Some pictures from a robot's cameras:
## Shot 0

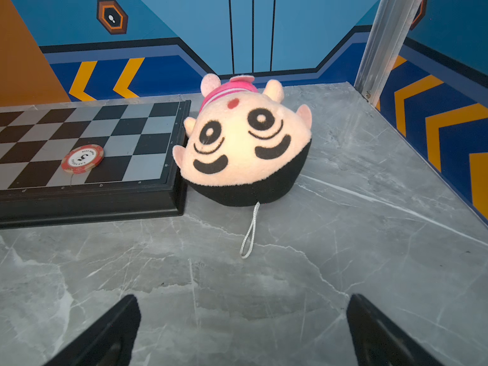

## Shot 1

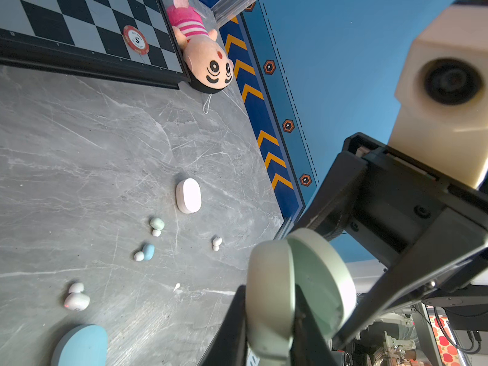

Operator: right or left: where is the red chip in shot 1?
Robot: Left
